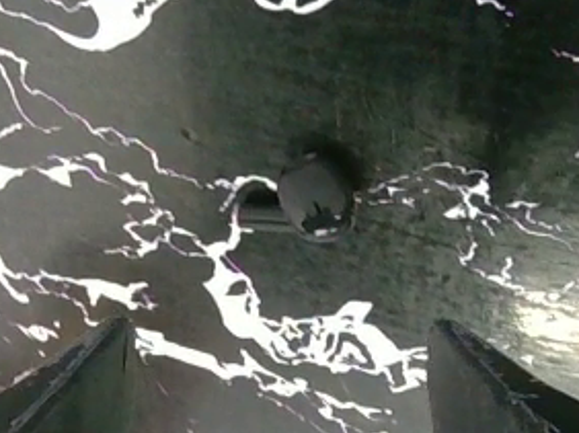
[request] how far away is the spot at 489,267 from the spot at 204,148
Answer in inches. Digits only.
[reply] 2.6
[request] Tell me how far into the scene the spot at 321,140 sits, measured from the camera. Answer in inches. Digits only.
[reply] 6.6
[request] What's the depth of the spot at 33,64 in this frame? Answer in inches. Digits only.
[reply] 7.3
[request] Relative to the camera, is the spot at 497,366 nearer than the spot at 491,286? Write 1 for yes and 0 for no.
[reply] 1
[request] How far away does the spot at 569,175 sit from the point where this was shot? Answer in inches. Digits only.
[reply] 6.0
